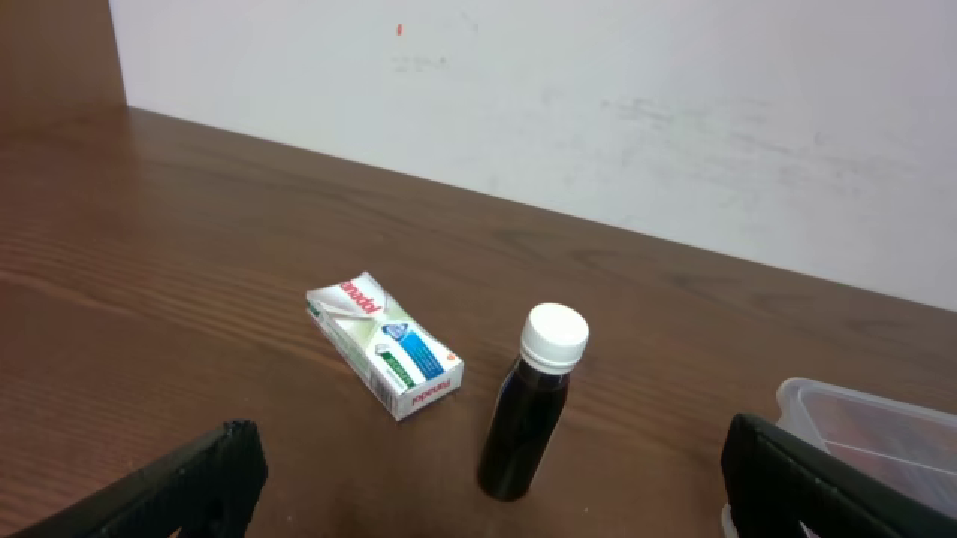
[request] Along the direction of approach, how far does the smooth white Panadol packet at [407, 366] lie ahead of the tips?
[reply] 16.8 cm
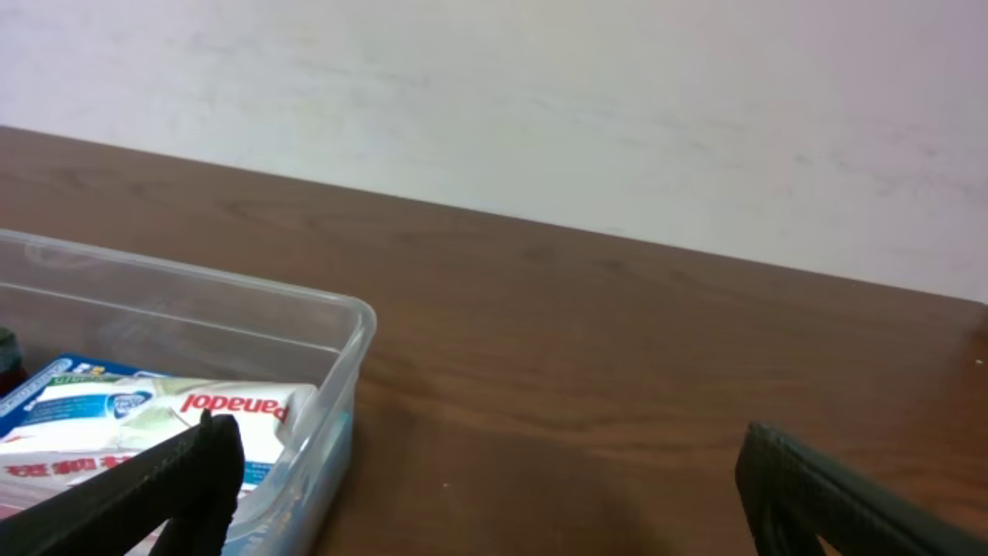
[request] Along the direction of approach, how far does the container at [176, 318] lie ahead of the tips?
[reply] 16.8 cm
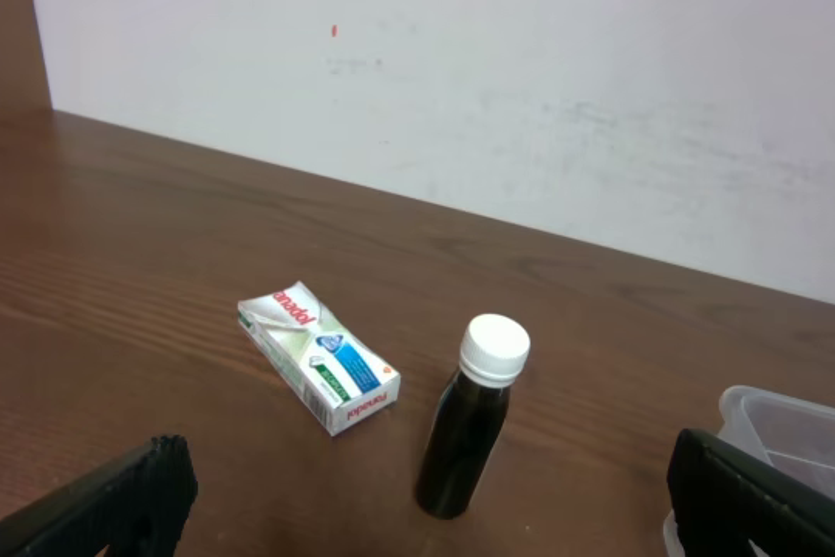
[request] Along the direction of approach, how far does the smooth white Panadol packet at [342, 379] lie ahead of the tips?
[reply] 16.8 cm
